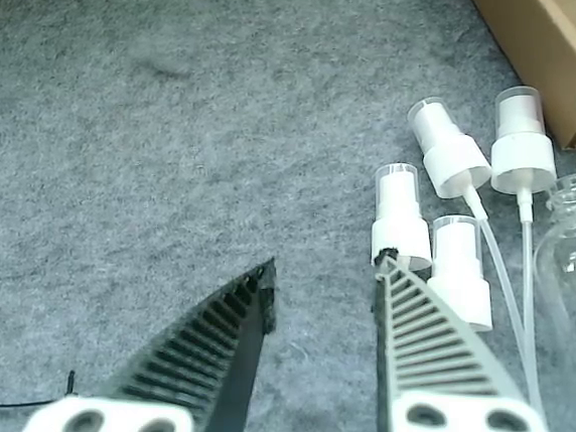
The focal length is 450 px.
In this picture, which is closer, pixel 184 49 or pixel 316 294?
pixel 316 294

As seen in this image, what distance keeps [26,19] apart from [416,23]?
243 millimetres

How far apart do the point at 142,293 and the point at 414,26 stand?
0.617 ft

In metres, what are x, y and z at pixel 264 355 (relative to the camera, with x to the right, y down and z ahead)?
(-0.010, 0.057, 0.188)

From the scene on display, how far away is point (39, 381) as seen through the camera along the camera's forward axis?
20.3 cm

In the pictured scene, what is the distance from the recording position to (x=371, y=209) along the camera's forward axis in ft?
0.662

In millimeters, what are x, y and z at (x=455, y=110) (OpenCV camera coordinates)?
(78, -49, 212)

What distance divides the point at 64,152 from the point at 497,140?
0.215m

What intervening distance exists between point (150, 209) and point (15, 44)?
6.29 inches

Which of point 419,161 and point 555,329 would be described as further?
point 419,161

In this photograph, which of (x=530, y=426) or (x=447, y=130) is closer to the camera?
(x=530, y=426)

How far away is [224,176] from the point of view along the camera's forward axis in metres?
0.222

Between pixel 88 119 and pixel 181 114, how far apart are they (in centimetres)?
5.5

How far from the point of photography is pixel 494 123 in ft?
0.675

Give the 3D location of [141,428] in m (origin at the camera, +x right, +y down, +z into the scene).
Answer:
(-0.023, 0.034, 0.073)

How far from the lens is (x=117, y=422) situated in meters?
0.073

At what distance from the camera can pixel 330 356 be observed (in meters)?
0.183

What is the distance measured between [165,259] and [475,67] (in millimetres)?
173

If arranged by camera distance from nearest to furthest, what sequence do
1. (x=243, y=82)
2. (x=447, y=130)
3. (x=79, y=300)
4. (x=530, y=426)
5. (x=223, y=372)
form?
(x=530, y=426), (x=223, y=372), (x=447, y=130), (x=79, y=300), (x=243, y=82)

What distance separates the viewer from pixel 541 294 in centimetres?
17.7

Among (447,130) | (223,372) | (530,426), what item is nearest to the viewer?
(530,426)

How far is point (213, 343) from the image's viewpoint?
3.95 inches

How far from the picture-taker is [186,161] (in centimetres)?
22.9
